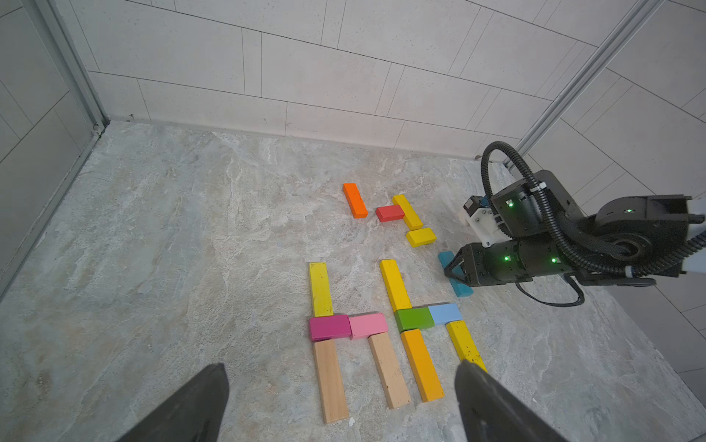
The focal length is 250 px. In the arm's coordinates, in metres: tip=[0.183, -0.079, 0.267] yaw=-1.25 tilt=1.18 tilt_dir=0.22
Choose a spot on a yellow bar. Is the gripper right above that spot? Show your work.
Yellow bar: at (398, 295)
Where the gripper would land: (287, 425)
Offset right in the image ~ 0.160 m
Offset up in the image ~ 0.166 m
Image right, in the arm's axes = (cos(yaw), sin(yaw)) = (cos(-1.25), sin(-1.25)) = (0.315, -0.949)
Image up, in the arm's axes = (-sin(yaw), cos(yaw)) = (0.949, 0.315)
Move = offset right * image right + offset up * image up = 0.160 * (0.315, -0.949) + 0.166 * (0.949, 0.315) = (0.208, -0.100) m
Target = tip + move = (0.183, -0.079) + (0.208, -0.100) = (0.391, -0.179) m
Distance to move = sqrt(0.208**2 + (-0.100)**2) = 0.231 m
Lined up (within 0.02 m)? 0.231 >= 0.02, so no
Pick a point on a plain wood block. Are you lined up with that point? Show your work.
Plain wood block: at (398, 398)
Where the gripper would land: (287, 425)
Offset right in the image ~ 0.140 m
Offset up in the image ~ 0.028 m
Image right, in the arm's axes = (cos(yaw), sin(yaw)) = (cos(-1.25), sin(-1.25)) = (0.315, -0.949)
Image up, in the arm's axes = (-sin(yaw), cos(yaw)) = (0.949, 0.315)
Move = offset right * image right + offset up * image up = 0.140 * (0.315, -0.949) + 0.028 * (0.949, 0.315) = (0.071, -0.124) m
Target = tip + move = (0.183, -0.079) + (0.071, -0.124) = (0.254, -0.203) m
Distance to move = sqrt(0.071**2 + (-0.124)**2) = 0.143 m
Lined up (within 0.02 m)? 0.143 >= 0.02, so no
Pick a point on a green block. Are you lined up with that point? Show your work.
Green block: at (413, 318)
Where the gripper would land: (287, 425)
Offset right in the image ~ 0.180 m
Offset up in the image ~ 0.132 m
Image right, in the arm's axes = (cos(yaw), sin(yaw)) = (cos(-1.25), sin(-1.25)) = (0.315, -0.949)
Image up, in the arm's axes = (-sin(yaw), cos(yaw)) = (0.949, 0.315)
Move = offset right * image right + offset up * image up = 0.180 * (0.315, -0.949) + 0.132 * (0.949, 0.315) = (0.182, -0.129) m
Target = tip + move = (0.183, -0.079) + (0.182, -0.129) = (0.365, -0.208) m
Distance to move = sqrt(0.182**2 + (-0.129)**2) = 0.223 m
Lined up (within 0.02 m)? 0.223 >= 0.02, so no
